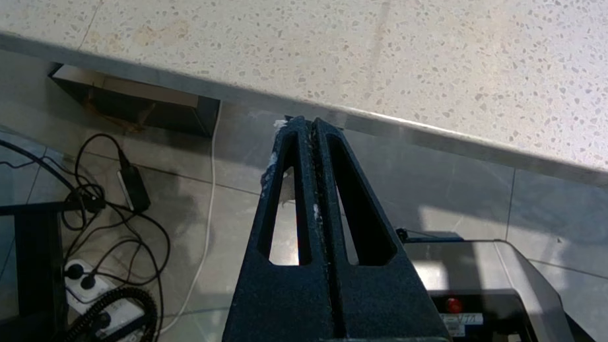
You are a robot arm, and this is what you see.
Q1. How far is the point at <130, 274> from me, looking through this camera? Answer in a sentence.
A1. Looking through the camera, the point at <130, 274> is about 101.6 cm away.

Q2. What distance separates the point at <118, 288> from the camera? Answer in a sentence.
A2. Relative to the camera, the point at <118, 288> sits at a depth of 100.1 cm.

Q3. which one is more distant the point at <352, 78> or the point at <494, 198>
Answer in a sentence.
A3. Of the point at <352, 78> and the point at <494, 198>, the one farther from the camera is the point at <494, 198>.

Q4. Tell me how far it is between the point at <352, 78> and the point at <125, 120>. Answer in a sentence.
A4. A straight line from the point at <352, 78> to the point at <125, 120> would be 94.8 cm long.

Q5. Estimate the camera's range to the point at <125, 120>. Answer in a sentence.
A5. Relative to the camera, the point at <125, 120> sits at a depth of 106.9 cm.

